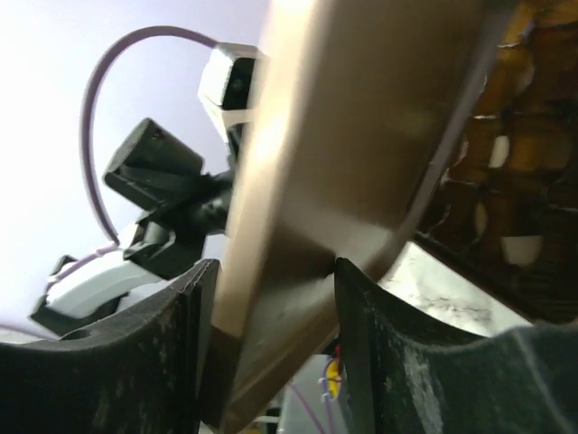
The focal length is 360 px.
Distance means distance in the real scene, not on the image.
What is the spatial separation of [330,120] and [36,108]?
2.718 ft

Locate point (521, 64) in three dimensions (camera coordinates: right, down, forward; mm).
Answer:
(130, -88, 198)

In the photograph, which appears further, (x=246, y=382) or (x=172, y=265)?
(x=172, y=265)

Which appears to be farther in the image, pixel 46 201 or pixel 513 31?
pixel 46 201

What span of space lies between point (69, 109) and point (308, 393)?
743 millimetres

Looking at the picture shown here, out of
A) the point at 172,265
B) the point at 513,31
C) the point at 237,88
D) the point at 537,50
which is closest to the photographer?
the point at 537,50

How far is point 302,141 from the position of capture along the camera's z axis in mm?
92

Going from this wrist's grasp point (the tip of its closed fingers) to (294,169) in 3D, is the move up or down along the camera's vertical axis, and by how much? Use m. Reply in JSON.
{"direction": "up", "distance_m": 0.033}

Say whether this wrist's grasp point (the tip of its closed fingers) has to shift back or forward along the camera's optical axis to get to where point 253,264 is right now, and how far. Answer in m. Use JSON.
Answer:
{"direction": "back", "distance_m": 0.052}

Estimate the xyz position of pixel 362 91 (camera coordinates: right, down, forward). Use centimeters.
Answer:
(2.1, -3.8, 10.6)

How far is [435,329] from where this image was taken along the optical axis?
0.072m

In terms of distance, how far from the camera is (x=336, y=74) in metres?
0.091

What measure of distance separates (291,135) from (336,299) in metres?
0.070

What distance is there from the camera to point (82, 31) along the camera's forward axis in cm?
68.9

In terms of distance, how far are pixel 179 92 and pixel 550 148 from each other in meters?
0.708

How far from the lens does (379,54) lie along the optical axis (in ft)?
0.347

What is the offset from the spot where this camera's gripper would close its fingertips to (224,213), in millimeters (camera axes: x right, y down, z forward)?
(-52, -24, 154)

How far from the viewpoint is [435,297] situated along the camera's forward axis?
12.60 inches

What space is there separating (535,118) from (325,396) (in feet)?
1.744

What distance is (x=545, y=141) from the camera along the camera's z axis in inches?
7.19

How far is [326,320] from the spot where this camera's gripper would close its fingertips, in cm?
3.8

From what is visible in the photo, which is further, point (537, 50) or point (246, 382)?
point (537, 50)

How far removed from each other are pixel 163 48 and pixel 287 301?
0.750m

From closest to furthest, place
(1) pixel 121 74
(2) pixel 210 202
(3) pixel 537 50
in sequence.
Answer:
(3) pixel 537 50
(2) pixel 210 202
(1) pixel 121 74

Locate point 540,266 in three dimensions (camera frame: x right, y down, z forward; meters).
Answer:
(0.121, 0.023, 0.170)

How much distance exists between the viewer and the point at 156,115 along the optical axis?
741 millimetres

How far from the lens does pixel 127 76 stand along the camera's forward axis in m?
0.720
